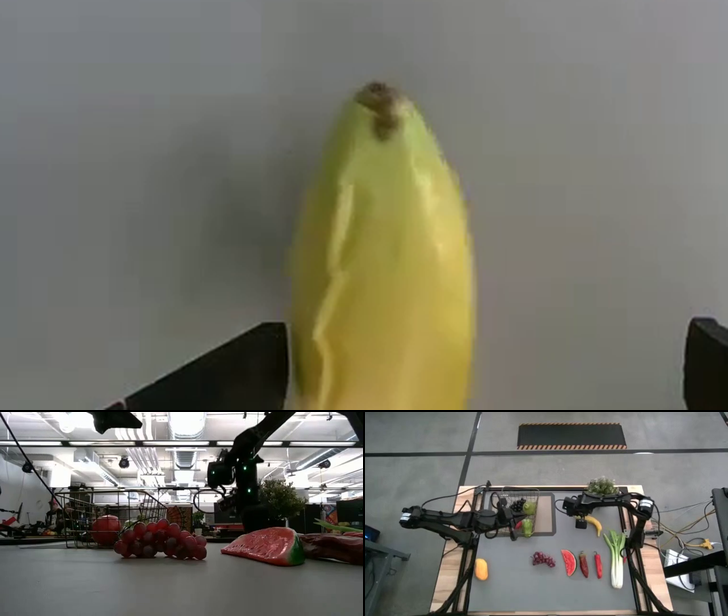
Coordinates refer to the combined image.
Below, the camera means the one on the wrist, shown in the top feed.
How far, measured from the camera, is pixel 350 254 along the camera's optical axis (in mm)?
92

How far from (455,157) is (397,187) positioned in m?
0.032

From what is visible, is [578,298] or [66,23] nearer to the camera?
[66,23]

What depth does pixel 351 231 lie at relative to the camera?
0.092 metres

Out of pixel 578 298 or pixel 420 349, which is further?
pixel 578 298

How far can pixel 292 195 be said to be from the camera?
11.5 cm

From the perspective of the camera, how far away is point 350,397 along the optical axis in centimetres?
9.6

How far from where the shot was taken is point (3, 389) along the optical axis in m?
0.115

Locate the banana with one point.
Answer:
(378, 349)

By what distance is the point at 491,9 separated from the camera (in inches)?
4.40

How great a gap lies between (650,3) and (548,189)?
0.041 metres

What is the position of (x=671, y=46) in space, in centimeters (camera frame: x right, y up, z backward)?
(6.3, 3.2, -12.2)

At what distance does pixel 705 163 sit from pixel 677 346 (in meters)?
0.049

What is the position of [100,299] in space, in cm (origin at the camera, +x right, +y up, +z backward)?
(-4.6, -1.7, -11.3)

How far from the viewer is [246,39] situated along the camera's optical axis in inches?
4.14

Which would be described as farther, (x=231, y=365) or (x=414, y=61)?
(x=414, y=61)

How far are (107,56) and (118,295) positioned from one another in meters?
0.040

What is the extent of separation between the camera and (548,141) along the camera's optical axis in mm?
123
